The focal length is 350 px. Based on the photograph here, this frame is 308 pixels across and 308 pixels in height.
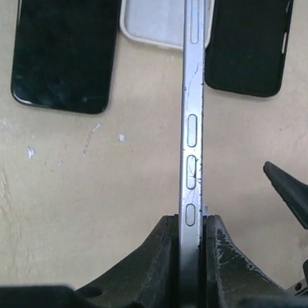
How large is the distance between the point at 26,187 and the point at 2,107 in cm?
6.4

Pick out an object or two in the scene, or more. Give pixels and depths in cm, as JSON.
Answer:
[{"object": "black phone", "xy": [66, 40], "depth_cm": 28.4}, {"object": "empty black case", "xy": [249, 31], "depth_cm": 31.2}, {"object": "silver-blue phone", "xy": [192, 119], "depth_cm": 11.9}]

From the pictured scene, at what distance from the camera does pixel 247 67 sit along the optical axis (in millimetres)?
315

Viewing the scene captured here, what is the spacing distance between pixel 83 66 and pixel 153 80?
57 mm

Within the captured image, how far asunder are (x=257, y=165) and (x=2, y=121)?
0.720 feet

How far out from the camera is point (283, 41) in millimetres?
320

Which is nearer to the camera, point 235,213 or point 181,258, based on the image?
point 181,258

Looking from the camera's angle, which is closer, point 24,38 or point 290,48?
point 24,38

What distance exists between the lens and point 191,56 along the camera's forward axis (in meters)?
0.123

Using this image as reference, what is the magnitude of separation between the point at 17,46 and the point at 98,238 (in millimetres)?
162

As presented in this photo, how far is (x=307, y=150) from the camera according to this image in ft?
1.113

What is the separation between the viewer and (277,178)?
0.192 meters

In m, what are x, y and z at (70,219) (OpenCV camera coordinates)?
(-0.067, 0.055, 0.304)

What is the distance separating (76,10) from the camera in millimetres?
283

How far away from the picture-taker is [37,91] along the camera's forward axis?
0.284 m

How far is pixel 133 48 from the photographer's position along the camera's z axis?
0.300 metres

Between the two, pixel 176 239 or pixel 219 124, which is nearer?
pixel 176 239

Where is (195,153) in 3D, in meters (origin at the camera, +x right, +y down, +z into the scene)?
(0.014, 0.000, 0.118)
